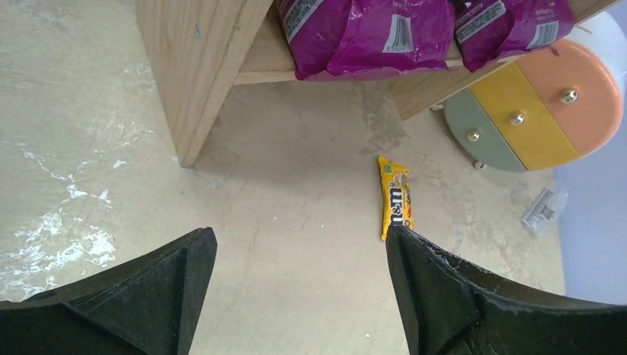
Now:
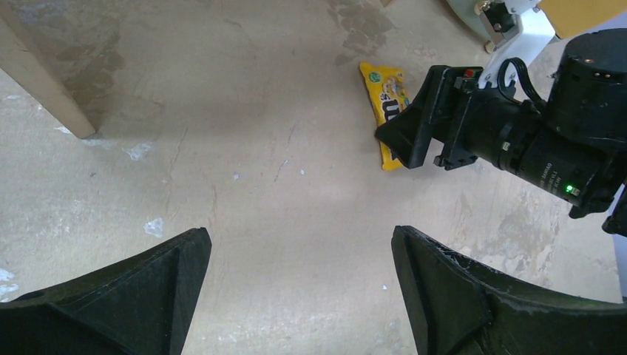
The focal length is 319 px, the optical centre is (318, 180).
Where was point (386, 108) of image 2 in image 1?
[392, 193]
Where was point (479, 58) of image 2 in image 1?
[468, 170]
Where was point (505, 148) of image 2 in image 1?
moved
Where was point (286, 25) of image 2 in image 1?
[331, 120]
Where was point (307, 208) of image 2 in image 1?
[320, 254]
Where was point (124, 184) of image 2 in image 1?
[200, 204]
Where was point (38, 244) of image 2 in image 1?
[135, 232]
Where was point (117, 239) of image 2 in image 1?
hidden
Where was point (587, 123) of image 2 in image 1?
moved
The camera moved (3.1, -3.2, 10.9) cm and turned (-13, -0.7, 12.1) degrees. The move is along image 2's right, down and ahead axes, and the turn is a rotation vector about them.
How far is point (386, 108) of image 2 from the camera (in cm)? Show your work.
Match in image 1: (392, 193)
Lens distortion: small
With the camera's turn undone = (392, 193) rotated by (13, 0.7, -12.1) degrees = (391, 104)
Shift in x = 391 - 386 = 5 px, too small to triangulate
Depth by eye: about 37.5 cm
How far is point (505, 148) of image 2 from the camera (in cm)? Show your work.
Match in image 1: it moved, so can't triangulate
Depth by eye: about 26.2 cm
